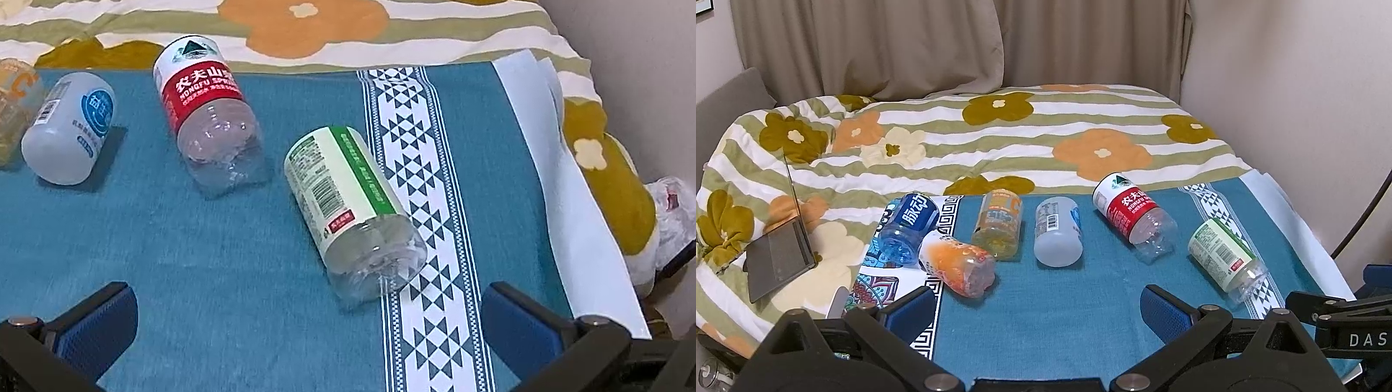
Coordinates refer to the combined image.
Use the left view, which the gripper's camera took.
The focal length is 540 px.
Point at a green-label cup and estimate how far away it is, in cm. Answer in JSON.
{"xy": [354, 210], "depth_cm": 31.6}
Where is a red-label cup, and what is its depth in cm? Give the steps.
Position in the image: (209, 123)
Edge pixels: (170, 127), (245, 100)
Size in the image = sqrt((245 - 170)**2 + (127 - 100)**2) = 80 px
Real size ~ 5.8 cm
Distance = focal length * real size / size in the image = 540 * 5.8 / 80 = 39.1 cm
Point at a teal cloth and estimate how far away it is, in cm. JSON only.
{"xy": [223, 294], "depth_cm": 34.0}
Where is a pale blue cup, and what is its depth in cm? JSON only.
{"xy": [70, 127], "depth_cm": 36.4}
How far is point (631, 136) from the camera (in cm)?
85.6
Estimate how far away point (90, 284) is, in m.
0.34
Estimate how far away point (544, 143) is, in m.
0.41
